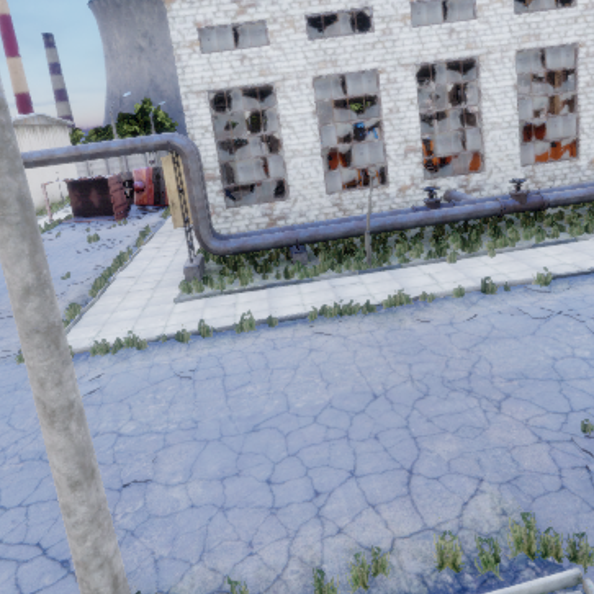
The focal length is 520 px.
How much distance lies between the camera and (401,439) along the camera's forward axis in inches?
351

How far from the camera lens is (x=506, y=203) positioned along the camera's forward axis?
759 inches

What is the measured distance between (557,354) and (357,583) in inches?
261

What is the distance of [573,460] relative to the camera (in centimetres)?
792

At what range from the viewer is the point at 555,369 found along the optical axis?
10.3 meters

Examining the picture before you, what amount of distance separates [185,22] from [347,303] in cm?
1390

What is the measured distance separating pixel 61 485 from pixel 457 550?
14.4 ft

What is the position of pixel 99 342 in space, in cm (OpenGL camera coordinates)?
(-546, -116, -1472)

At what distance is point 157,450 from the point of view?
9.54m

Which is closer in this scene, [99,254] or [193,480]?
[193,480]

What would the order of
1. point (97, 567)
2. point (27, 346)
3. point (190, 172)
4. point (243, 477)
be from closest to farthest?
point (27, 346) → point (97, 567) → point (243, 477) → point (190, 172)

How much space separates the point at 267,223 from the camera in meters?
23.2

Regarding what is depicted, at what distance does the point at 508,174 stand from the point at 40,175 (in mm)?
41655

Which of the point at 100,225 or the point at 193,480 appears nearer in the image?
the point at 193,480

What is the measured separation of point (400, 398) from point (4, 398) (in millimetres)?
8836

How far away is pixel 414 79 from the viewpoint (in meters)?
21.7

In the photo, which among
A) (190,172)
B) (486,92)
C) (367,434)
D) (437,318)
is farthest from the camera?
(486,92)

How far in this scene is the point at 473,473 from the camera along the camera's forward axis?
7948mm

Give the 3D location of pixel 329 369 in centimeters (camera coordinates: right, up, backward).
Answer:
(70, -145, -1151)

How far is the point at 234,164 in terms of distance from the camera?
39.9 metres

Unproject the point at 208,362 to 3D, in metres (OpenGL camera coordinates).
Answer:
(-2.08, -1.44, -12.61)

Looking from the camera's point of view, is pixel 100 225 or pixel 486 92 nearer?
pixel 486 92

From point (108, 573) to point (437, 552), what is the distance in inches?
143
